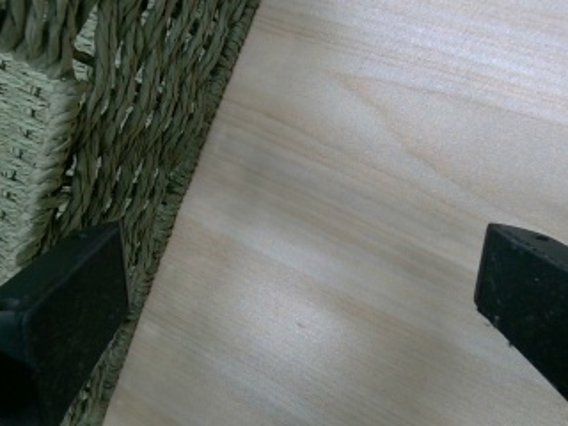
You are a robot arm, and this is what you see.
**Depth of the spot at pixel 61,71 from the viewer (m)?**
Around 0.078 m.

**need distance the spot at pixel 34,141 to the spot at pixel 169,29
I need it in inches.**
Around 4.1 in.

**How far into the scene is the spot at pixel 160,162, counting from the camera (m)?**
Around 0.129 m.

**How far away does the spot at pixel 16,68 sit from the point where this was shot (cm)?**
Around 17.0 cm.

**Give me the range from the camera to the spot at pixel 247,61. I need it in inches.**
Around 5.8 in.

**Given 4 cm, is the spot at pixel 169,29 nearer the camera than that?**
No.

